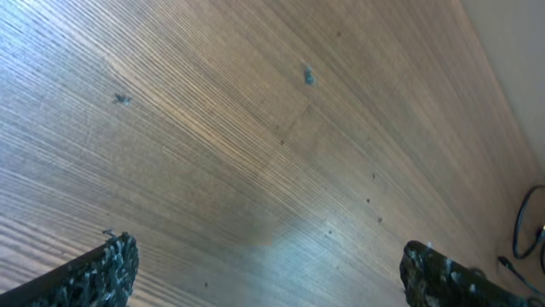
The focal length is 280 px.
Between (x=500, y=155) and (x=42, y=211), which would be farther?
(x=500, y=155)

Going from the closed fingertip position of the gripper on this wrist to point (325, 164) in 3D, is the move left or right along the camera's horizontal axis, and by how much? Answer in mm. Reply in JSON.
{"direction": "right", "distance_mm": 61}

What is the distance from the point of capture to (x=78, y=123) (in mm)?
204

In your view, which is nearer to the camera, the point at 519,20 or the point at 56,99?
the point at 56,99

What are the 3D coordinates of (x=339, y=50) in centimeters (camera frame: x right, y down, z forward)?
(7.4, -11.5, 30.7)

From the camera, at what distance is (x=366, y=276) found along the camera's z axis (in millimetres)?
372

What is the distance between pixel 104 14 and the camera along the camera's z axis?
0.203 m

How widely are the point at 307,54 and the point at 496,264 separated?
0.587m

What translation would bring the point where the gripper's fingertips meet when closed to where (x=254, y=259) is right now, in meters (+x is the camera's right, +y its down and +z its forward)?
(-0.019, 0.076, 0.192)

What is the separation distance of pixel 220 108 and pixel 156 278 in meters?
0.161

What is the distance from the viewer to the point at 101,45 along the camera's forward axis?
0.671 feet

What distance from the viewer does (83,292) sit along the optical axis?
6.9 cm

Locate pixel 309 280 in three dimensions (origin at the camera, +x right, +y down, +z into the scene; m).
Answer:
(0.043, 0.149, 0.326)

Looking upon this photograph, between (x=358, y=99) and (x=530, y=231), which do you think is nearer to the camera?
(x=358, y=99)

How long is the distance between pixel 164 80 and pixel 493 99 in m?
0.529

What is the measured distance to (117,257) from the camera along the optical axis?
0.083 metres

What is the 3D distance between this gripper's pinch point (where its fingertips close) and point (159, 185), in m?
0.170

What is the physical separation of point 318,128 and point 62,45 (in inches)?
9.24

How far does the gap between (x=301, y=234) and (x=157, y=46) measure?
23.4 centimetres

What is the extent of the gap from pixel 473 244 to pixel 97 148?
60.3cm

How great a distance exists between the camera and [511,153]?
0.523m

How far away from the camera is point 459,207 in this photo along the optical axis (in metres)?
0.460

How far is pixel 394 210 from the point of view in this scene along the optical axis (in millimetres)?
383

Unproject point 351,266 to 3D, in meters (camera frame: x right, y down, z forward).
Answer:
(0.101, 0.145, 0.356)

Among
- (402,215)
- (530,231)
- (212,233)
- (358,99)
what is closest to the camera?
(212,233)

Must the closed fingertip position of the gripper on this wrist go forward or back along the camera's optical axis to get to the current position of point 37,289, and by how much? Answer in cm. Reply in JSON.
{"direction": "back", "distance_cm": 3.7}

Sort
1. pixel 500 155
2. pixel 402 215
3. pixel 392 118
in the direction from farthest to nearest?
1. pixel 500 155
2. pixel 402 215
3. pixel 392 118
